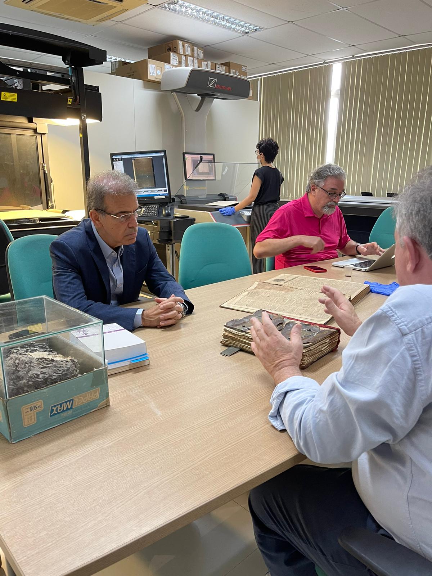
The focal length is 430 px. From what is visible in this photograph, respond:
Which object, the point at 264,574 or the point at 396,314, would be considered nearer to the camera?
the point at 396,314

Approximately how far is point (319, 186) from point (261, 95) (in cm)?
551

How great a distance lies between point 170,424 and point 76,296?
820 millimetres

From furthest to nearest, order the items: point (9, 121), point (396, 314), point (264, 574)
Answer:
point (9, 121) > point (264, 574) > point (396, 314)

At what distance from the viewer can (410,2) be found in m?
3.87

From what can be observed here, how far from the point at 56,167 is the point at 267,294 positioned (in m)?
3.66

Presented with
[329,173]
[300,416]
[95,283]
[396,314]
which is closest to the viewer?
[396,314]

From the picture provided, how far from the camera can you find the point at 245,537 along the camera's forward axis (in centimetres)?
154

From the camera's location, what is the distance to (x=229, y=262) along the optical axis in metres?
2.38

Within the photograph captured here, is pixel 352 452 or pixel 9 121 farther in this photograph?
pixel 9 121

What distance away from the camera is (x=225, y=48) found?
5508 millimetres

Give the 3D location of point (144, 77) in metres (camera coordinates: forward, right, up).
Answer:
(5.06, -0.83, 2.46)

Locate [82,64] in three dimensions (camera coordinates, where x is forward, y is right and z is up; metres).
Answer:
(2.51, -0.77, 1.29)

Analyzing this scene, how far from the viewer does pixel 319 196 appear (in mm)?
2484

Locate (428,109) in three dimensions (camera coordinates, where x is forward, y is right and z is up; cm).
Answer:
(564, 276, 231)

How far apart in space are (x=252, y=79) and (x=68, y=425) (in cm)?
736

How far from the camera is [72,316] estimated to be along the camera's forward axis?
98 cm

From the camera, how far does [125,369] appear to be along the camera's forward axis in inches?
45.5

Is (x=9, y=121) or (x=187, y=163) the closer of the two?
(x=9, y=121)

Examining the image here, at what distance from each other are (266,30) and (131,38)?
1.58 m

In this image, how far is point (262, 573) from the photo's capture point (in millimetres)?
1407

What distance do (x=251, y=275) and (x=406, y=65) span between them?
16.4ft

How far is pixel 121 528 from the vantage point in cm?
64
